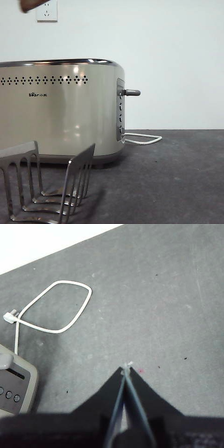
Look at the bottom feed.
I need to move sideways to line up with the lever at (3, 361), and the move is 20 cm left.
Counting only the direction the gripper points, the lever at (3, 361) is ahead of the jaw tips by 21 cm.
